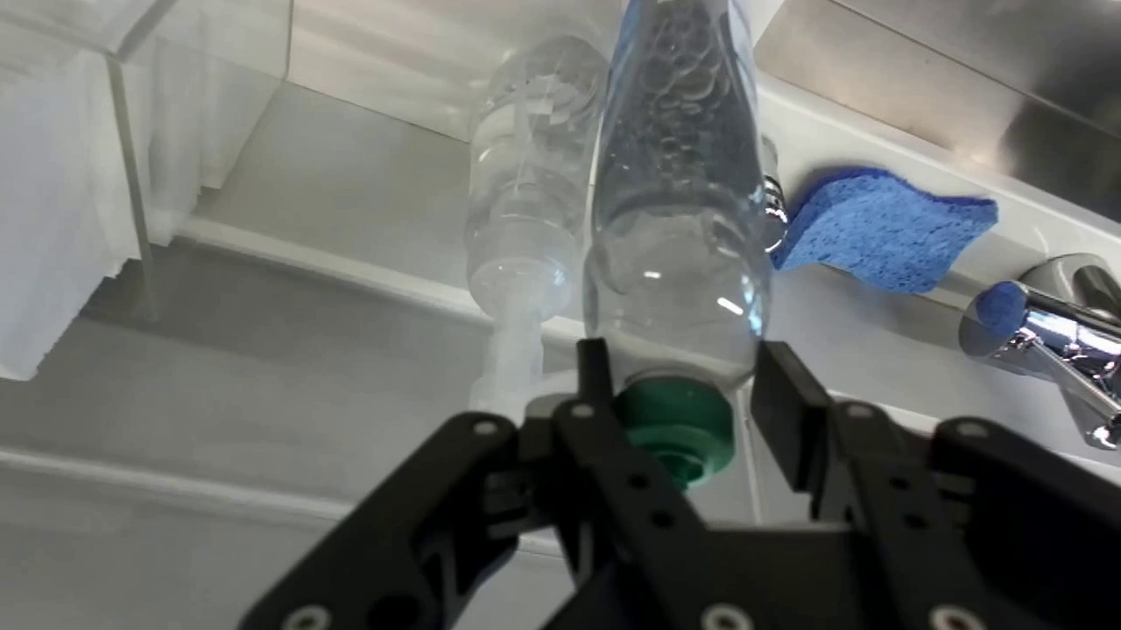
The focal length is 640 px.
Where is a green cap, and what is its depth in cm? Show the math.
Position in the image: (675, 414)
Endpoints: (639, 380), (725, 466)
Span in pixels = √((725 - 639)² + (466 - 380)²) = 122 px
Physical span ≈ 2.8 cm
Depth = focal length × physical span / span in pixels = 640 × 2.8 / 122 = 14.7 cm
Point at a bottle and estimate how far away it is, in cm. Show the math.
Position in the image: (679, 265)
Endpoints: (592, 237), (762, 246)
Span in pixels = √((762 - 592)² + (246 - 237)²) = 170 px
Physical span ≈ 4.6 cm
Depth = focal length × physical span / span in pixels = 640 × 4.6 / 170 = 17.3 cm
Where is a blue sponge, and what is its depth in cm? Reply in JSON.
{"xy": [873, 228], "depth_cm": 36.9}
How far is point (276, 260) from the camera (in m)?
0.273
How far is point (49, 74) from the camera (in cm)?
14.5
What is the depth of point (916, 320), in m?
0.420
